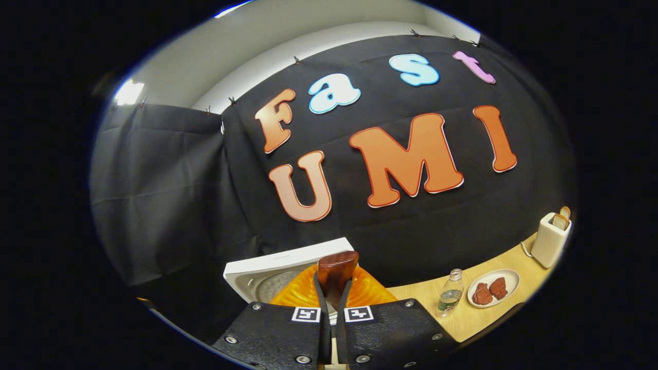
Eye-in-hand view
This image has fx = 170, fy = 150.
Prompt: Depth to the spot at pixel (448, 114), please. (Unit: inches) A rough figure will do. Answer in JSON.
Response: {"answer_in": 17}

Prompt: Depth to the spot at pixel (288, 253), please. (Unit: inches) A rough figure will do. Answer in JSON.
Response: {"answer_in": 9}

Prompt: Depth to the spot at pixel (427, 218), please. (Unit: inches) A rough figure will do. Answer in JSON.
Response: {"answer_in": 20}

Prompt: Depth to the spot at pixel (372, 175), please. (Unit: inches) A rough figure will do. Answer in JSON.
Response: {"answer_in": 22}

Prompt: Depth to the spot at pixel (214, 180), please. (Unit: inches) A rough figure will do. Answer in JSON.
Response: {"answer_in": 29}

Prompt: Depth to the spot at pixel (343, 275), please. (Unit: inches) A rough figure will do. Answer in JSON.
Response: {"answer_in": 4}

